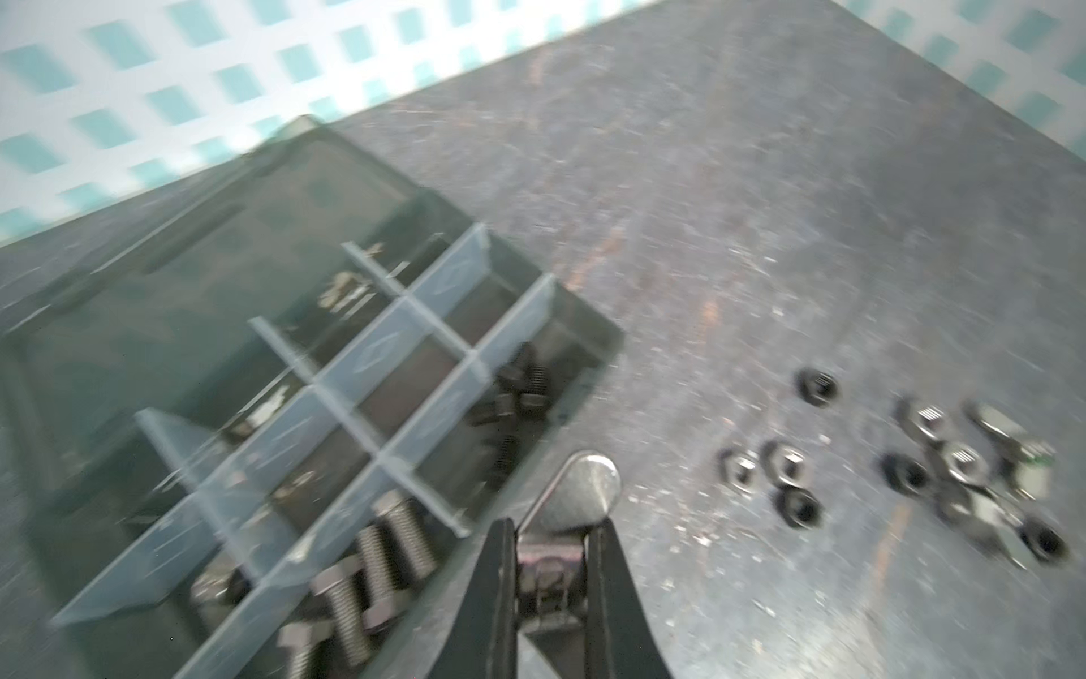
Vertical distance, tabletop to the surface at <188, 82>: 4.6 centimeters
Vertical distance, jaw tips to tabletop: 16.3 centimeters
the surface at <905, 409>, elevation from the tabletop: 0.0 centimeters
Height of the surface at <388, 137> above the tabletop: 0.0 centimeters
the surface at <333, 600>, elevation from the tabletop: 1.7 centimeters
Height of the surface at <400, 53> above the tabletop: 1.5 centimeters
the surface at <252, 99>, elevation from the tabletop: 1.8 centimeters
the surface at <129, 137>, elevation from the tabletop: 2.0 centimeters
